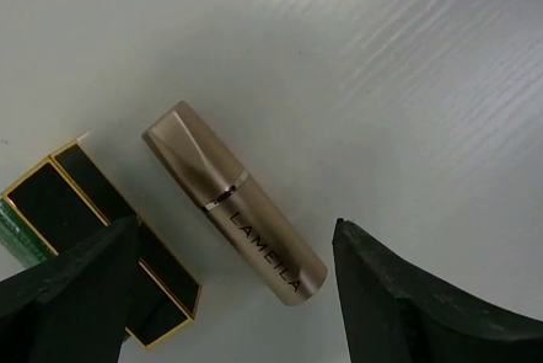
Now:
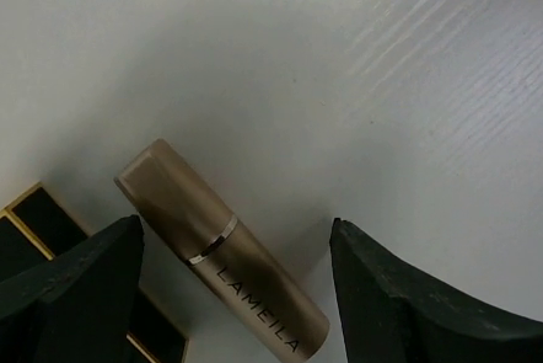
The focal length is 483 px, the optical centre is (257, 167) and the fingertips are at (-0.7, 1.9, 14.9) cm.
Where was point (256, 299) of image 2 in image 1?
[263, 242]
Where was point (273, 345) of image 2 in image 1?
[277, 285]
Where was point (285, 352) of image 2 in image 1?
[287, 292]
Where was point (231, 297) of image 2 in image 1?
[241, 240]
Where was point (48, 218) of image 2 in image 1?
[85, 169]
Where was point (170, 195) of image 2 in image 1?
[190, 147]
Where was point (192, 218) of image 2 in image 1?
[208, 167]
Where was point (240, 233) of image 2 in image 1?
[249, 184]
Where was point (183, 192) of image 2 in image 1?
[201, 145]
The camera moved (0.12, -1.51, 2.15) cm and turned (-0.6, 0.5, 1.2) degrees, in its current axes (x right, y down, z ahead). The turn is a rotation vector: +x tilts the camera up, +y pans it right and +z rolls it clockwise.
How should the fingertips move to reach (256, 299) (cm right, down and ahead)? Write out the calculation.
Match in image 1: (263, 242)
Lens distortion: small
Corrected for the turn = (263, 242) rotated by (0.6, -0.5, -1.2) degrees = (260, 237)
Parallax in y = 237 - 299 = -62 px
Pixels from centre = 237 - 167 = 70 px
Depth = (focal length * move down - pixels from centre * move ahead) / parallax = (483 * (-1.51) - 70 * 2.15) / (-62) = (-729.33 - 150.5) / (-62) = -879.83 / (-62) = 14.2 cm
Right of the camera = (x - centre x) * depth / focal length = (256 - 257) * 14.2 / 483 = 0.0 cm
Down from the camera = (y - centre y) * depth / focal length = (299 - 167) * 14.2 / 483 = 3.9 cm
Offset = (right, down, depth) - fingertips = (0.0, 3.9, 14.2) - (-0.7, 1.9, 14.9) = (0.7, 2.0, -0.7) cm
Would closing now pinch that exact spot? yes
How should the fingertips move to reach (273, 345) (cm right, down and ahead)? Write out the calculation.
Match in image 1: (277, 285)
Lens distortion: small
Corrected for the turn = (277, 285) rotated by (0.6, -0.5, -1.2) degrees = (275, 279)
Parallax in y = 279 - 345 = -66 px
Pixels from centre = 279 - 167 = 112 px
Depth = (focal length * move down - pixels from centre * move ahead) / parallax = (483 * (-1.51) - 112 * 2.15) / (-66) = (-729.33 - 240.8) / (-66) = -970.13 / (-66) = 14.7 cm
Right of the camera = (x - centre x) * depth / focal length = (273 - 257) * 14.7 / 483 = 0.5 cm
Down from the camera = (y - centre y) * depth / focal length = (345 - 167) * 14.7 / 483 = 5.4 cm
Offset = (right, down, depth) - fingertips = (0.5, 5.4, 14.7) - (-0.7, 1.9, 14.9) = (1.2, 3.5, -0.2) cm
Would closing now pinch that exact spot? no
